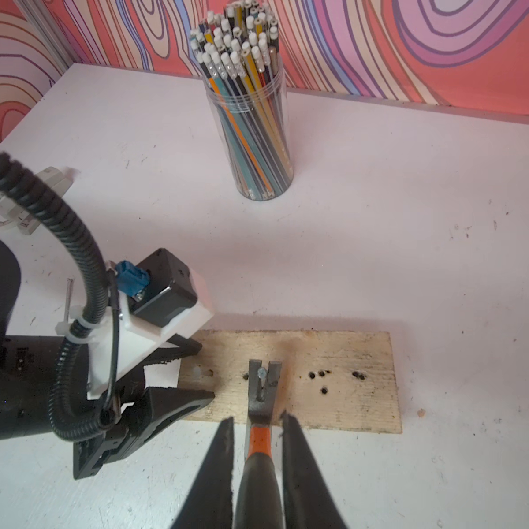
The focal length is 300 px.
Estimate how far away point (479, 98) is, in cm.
42.5
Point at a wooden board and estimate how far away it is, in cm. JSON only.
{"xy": [348, 360], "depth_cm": 27.0}
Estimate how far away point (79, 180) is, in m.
0.492
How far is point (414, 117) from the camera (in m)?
0.429
